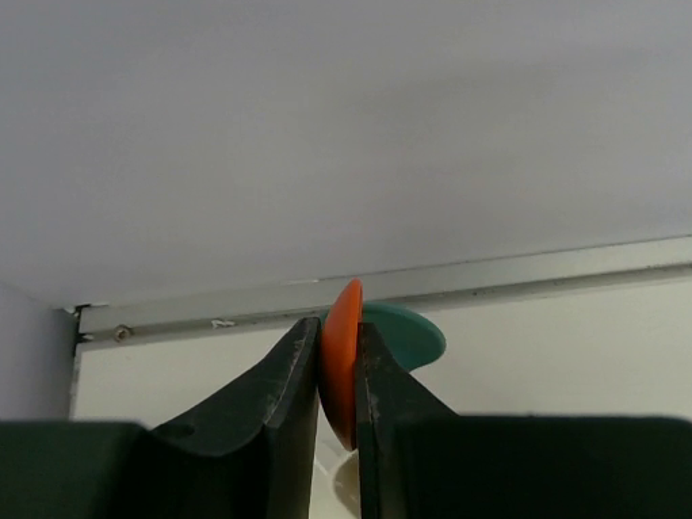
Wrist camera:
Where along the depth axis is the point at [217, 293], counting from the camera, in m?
0.398 m.
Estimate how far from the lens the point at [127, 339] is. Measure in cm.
39.5 cm.
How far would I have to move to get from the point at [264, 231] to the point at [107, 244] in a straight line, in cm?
9.7 cm.
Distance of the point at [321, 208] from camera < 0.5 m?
Yes.
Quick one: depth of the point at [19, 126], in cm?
22.7 cm.
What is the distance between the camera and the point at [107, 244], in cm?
32.6 cm.
